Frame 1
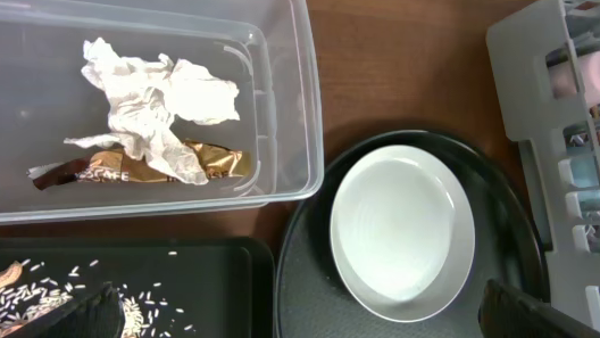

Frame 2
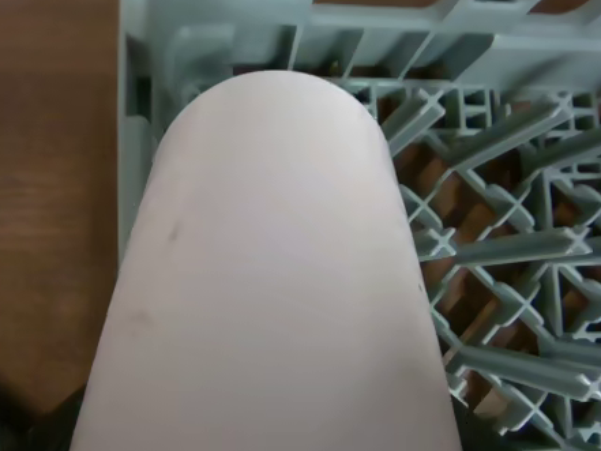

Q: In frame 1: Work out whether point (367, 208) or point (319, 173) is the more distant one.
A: point (367, 208)
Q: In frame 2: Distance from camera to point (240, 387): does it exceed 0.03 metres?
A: Yes.
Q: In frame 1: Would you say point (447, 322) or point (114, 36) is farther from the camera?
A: point (447, 322)
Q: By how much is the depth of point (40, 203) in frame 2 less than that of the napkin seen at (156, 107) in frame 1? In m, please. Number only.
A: 0.081
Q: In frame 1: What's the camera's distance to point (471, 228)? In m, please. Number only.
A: 0.436
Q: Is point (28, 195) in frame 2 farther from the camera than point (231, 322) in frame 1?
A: No.
